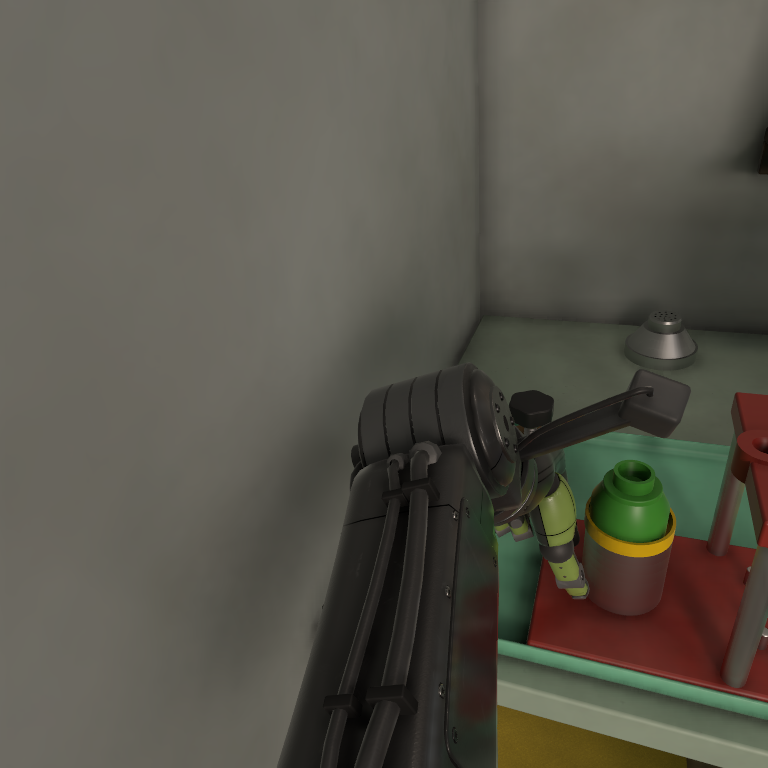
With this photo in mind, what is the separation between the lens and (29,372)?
0.742 ft

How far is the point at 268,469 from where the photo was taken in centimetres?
39.8

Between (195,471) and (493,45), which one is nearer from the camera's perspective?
(195,471)

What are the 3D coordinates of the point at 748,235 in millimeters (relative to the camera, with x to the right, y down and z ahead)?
(456, -186, 782)

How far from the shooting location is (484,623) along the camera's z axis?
0.225 m

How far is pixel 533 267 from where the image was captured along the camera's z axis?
89.8cm

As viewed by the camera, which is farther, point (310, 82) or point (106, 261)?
point (310, 82)

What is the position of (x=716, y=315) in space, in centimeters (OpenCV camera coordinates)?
(44.9, -9.3, 84.4)

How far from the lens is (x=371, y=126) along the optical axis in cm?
49.3

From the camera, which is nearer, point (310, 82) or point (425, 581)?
point (425, 581)

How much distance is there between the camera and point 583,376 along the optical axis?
778mm

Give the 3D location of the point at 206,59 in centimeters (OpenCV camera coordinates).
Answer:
(-8.5, -15.5, 29.9)

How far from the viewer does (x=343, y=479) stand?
0.517 metres

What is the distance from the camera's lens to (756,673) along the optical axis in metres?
0.404

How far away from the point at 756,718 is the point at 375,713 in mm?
357

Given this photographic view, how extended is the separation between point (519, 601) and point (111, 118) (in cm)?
42.3

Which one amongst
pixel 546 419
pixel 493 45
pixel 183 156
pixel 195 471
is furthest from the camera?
pixel 493 45

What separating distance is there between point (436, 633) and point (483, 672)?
35mm

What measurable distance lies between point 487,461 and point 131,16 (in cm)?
23.6

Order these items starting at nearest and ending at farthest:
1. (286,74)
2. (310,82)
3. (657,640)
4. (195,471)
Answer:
(195,471) → (286,74) → (310,82) → (657,640)

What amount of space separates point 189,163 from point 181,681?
0.875 ft

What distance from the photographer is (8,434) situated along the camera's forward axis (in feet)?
0.725

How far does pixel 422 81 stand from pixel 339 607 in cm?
53.2
